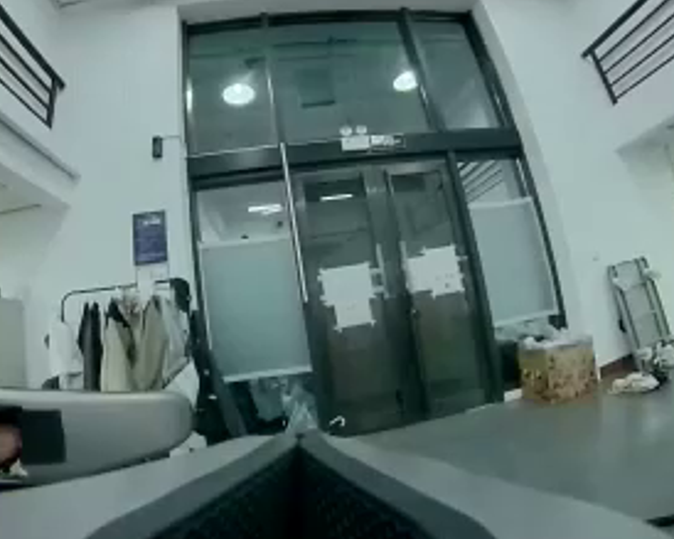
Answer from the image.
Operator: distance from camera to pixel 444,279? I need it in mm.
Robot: It's 3324 mm away.
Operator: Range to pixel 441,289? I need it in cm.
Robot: 330.8 cm, roughly.
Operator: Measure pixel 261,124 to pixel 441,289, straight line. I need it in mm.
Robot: They're about 2286 mm apart.
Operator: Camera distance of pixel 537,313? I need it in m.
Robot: 3.406 m from the camera.
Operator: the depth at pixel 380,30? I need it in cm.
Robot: Depth: 372.5 cm.
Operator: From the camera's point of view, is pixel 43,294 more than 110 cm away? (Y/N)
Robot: Y
